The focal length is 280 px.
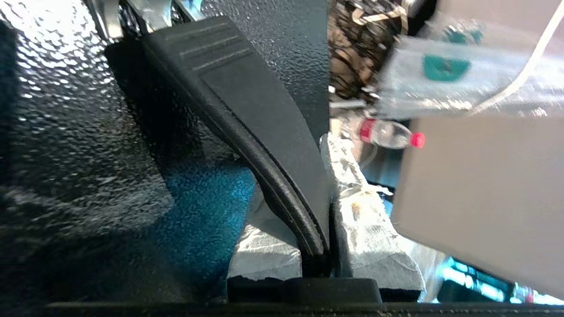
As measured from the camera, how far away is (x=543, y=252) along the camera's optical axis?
21.90 inches

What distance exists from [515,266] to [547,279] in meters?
0.048

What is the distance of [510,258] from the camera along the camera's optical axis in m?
0.593

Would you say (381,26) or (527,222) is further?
(381,26)

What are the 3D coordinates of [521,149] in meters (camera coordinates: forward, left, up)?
(0.593, -0.501, 0.022)

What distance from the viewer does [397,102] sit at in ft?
1.967

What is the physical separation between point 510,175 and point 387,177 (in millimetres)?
394

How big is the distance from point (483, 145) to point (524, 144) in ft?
0.236

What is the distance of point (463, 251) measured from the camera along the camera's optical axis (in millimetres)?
654

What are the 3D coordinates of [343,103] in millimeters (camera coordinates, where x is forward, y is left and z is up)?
(719, -150, 142)

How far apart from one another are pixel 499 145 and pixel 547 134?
79mm

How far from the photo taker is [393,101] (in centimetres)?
60.3

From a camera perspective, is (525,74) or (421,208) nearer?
(525,74)

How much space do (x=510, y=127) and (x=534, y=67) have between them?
0.129 meters

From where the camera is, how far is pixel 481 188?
2.096ft

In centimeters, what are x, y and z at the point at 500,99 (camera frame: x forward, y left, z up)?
(56.2, -43.3, 12.0)

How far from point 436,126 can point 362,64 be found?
0.255 meters

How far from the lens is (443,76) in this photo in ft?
1.881

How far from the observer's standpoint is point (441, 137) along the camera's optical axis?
28.55 inches

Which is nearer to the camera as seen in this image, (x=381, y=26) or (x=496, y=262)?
(x=496, y=262)

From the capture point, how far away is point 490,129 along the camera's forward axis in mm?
636
